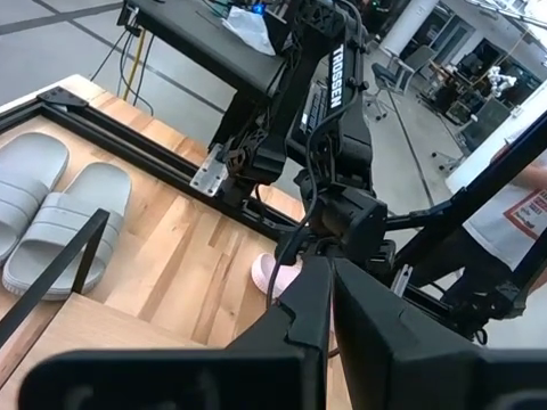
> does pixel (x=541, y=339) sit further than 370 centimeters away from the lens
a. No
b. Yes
a. No
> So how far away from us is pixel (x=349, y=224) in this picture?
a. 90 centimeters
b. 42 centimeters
b. 42 centimeters
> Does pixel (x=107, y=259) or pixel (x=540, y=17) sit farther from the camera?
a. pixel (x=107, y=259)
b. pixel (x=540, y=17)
b. pixel (x=540, y=17)
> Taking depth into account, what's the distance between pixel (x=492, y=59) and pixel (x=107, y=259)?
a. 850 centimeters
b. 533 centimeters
b. 533 centimeters
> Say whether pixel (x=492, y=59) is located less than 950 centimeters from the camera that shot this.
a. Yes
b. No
a. Yes
